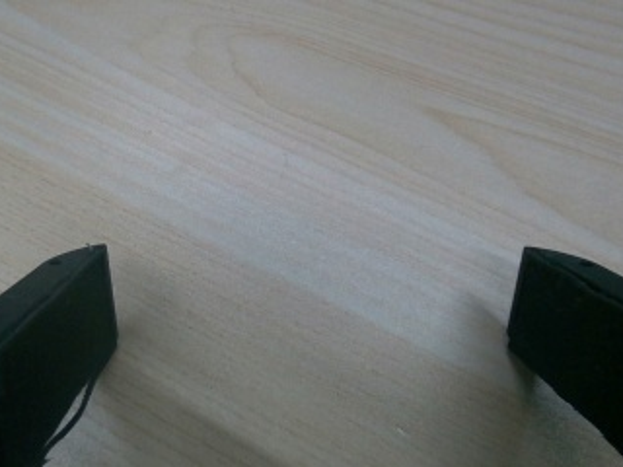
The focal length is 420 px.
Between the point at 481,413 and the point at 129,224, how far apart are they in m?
0.096

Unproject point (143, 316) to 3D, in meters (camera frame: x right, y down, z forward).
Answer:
(-0.041, 0.020, 0.099)

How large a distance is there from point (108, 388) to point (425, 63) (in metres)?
0.135

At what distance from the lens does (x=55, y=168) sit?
0.377 feet

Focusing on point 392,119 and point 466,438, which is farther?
point 392,119

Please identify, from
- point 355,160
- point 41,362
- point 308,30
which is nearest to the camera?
point 41,362

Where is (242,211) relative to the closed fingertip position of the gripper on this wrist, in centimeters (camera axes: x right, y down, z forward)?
(-1.7, -1.3, 0.1)

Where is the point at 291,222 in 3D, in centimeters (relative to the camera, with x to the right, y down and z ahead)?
(-0.6, -0.3, 11.3)

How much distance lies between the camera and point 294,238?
111mm

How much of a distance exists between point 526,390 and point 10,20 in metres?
0.196

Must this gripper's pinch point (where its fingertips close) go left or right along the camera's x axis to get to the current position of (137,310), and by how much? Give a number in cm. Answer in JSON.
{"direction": "left", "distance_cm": 4.1}

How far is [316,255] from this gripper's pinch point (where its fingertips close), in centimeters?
0.4

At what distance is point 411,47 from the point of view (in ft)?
0.483

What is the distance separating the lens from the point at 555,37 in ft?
0.507

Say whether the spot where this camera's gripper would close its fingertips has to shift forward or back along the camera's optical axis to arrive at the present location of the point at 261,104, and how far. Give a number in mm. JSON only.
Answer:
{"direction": "forward", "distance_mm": 18}

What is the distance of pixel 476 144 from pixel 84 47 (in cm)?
13.1

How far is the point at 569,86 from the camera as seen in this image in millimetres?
144

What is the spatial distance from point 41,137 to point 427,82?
4.77 inches

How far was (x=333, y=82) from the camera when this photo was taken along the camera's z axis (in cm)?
13.7

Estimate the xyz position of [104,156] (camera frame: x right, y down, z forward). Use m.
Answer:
(-0.060, -0.022, 0.118)

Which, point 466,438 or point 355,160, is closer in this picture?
point 466,438

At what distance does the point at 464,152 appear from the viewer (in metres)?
0.128

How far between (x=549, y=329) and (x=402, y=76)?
9.2 centimetres

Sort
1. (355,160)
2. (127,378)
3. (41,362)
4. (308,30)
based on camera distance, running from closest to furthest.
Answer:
(41,362) < (127,378) < (355,160) < (308,30)

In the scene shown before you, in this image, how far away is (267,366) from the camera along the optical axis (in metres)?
0.096

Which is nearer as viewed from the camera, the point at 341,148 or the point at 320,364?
the point at 320,364

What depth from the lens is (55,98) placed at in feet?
0.414
